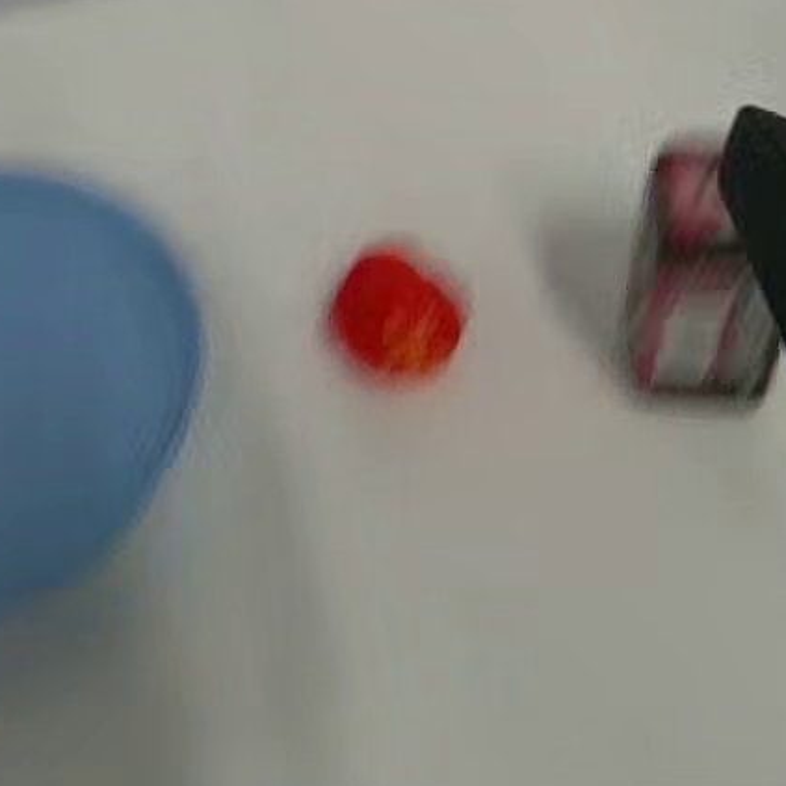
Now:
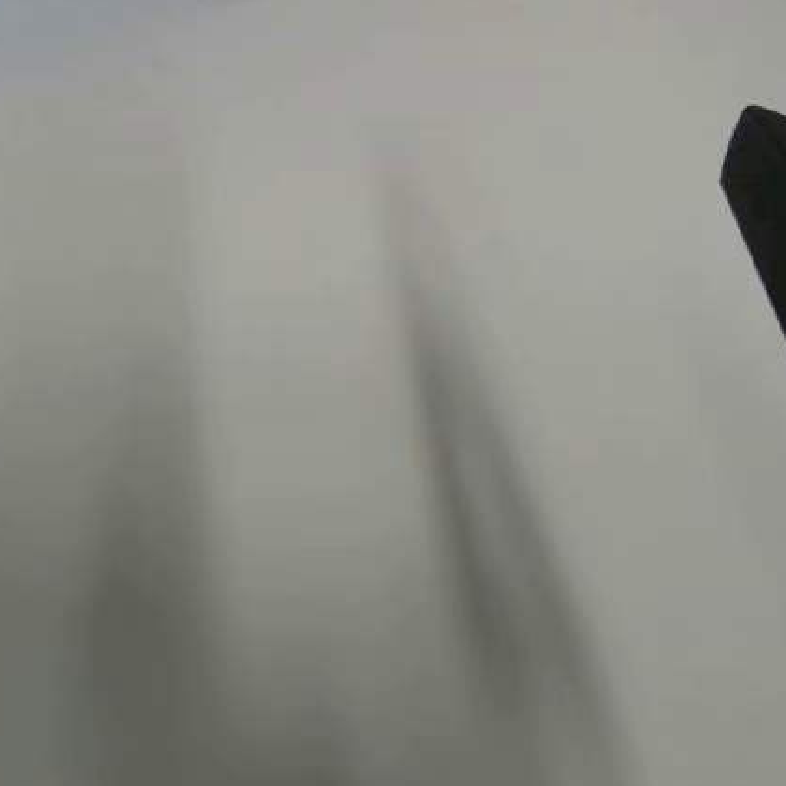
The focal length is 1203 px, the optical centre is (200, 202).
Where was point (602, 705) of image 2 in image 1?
out of view
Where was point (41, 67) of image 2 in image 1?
[42, 728]
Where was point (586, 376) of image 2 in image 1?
out of view
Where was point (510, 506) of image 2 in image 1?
out of view
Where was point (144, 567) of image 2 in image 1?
out of view
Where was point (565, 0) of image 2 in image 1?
[485, 569]
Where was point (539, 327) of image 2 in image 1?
out of view
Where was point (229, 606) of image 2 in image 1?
out of view
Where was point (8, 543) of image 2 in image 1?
out of view
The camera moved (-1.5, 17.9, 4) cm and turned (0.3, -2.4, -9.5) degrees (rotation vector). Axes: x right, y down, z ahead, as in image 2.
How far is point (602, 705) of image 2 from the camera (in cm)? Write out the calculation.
Match in image 1: out of view, so can't triangulate
Depth ≈ 17.8 cm
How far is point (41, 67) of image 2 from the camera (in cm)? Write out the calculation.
Match in image 1: (42, 728)
Lens distortion: small
With the camera's turn undone = (42, 728) rotated by (-0.3, 2.4, 9.5) degrees = (8, 703)
Disparity in y = 703 - 67 = 636 px
Pixels from centre = 703 - 202 = 501 px
Depth = (focal length × move down - pixels from centre × move ahead) / disparity = (1203 × 17.9 - 501 × 4) / 636 = (21533.7 - 2004) / 636 = 19529.7 / 636 = 30.7 cm
